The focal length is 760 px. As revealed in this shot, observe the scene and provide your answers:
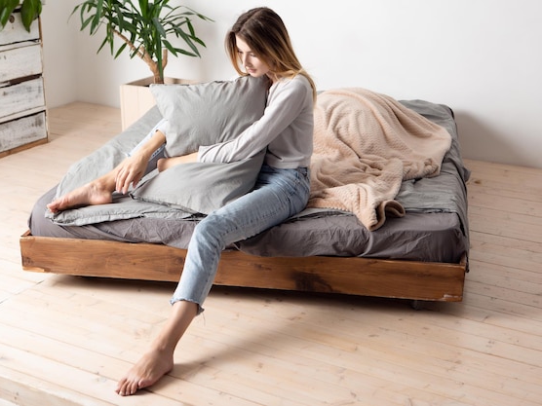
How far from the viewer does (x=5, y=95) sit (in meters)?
4.23

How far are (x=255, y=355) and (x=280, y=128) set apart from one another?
777 millimetres

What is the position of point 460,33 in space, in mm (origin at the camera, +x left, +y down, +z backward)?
(-1025, -917, -4126)

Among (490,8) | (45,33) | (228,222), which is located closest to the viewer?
(228,222)

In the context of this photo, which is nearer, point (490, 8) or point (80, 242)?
point (80, 242)

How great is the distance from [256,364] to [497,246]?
4.42 feet

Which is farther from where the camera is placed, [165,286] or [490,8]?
[490,8]

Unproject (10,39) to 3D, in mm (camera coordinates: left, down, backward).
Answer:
(1437, -903, -4205)

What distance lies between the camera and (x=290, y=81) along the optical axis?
103 inches

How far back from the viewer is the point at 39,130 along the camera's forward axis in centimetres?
450

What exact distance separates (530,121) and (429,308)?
1841mm

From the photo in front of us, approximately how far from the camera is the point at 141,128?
3495 mm

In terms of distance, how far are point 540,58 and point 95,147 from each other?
2.52 m

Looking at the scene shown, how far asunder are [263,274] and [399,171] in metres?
0.79

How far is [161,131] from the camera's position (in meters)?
2.89

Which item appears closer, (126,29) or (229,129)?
(229,129)

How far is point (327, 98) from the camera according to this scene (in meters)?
3.61

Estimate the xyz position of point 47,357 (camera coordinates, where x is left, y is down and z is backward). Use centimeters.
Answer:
(69, 48, -236)

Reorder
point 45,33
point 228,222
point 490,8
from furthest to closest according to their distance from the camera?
point 45,33, point 490,8, point 228,222

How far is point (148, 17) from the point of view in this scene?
14.4 ft

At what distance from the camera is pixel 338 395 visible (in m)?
2.19

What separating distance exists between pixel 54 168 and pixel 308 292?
190 cm

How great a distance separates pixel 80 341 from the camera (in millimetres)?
2460
